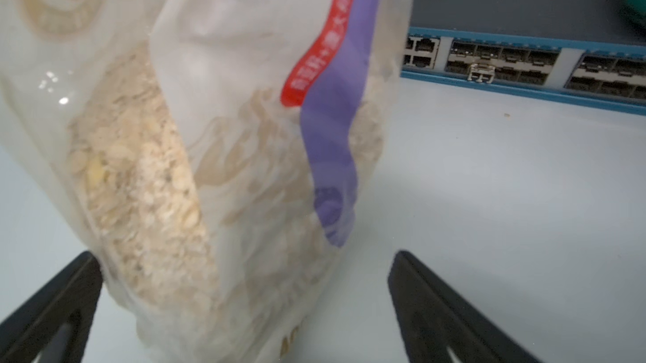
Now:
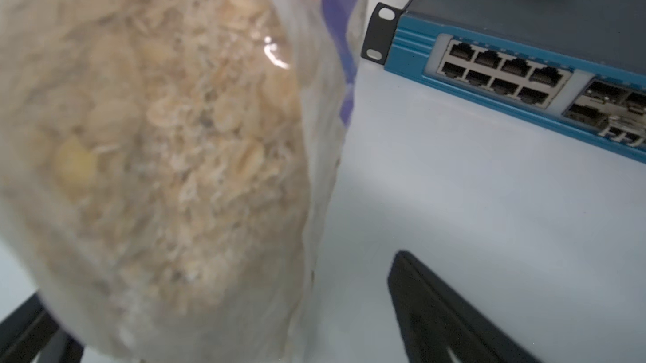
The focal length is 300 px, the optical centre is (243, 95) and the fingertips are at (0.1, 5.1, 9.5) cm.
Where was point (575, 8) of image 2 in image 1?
out of view
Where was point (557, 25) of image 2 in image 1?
[430, 5]
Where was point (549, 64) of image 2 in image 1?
[424, 36]
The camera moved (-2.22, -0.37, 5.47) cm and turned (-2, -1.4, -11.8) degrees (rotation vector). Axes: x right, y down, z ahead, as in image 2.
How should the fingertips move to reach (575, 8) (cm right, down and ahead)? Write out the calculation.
Match in image 1: out of view, so can't triangulate
Depth by eye ≈ 19.6 cm
Right of the camera ≈ 21.8 cm
Down from the camera ≈ -5.3 cm
From the fingertips = (right, down, depth) - fingertips = (21.8, -5.3, 19.6) - (0.1, 5.1, 9.5) = (21.7, -10.4, 10.1) cm
If I closed now, would that point be between the fingertips? no
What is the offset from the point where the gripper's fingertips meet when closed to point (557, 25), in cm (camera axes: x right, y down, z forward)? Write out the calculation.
Match in image 1: (430, 5)
Lens distortion: small
Corrected for the turn = (430, 5) rotated by (2, 1.4, 11.8) degrees = (458, 34)
Disparity in x = 458 - 557 = -99 px
Pixels from centre = 458 - 243 = 215 px
Depth = (focal length × move right - pixels from centre × move ahead) / disparity = (300 × (-2.22) - 215 × 5.47) / (-99) = (-666 - 1176.05) / (-99) = -1842.05 / (-99) = 18.6 cm
Right of the camera ≈ 19.6 cm
Down from the camera ≈ -4.1 cm
From the fingertips = (right, down, depth) - fingertips = (19.6, -4.1, 18.6) - (0.1, 5.1, 9.5) = (19.5, -9.2, 9.1) cm
If I closed now, would that point be between the fingertips? no
